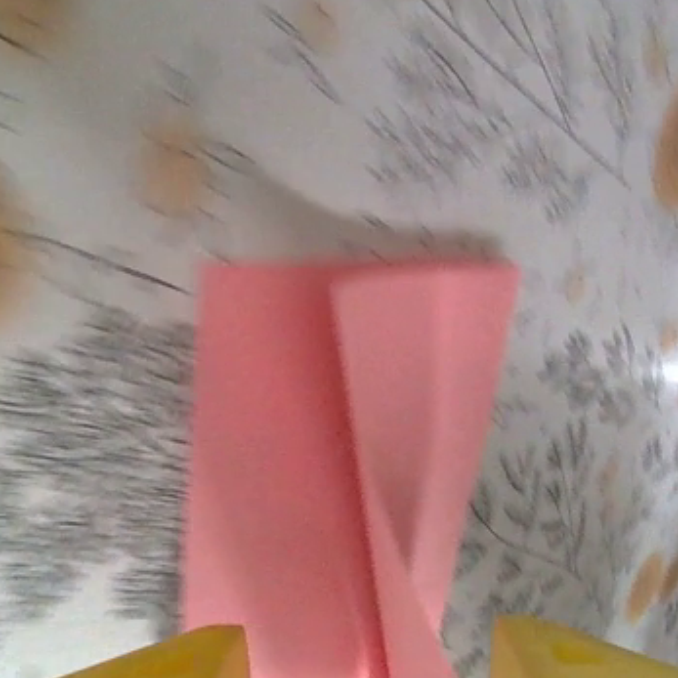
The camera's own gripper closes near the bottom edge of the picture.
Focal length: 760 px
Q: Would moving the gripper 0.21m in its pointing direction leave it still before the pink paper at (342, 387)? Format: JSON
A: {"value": false}
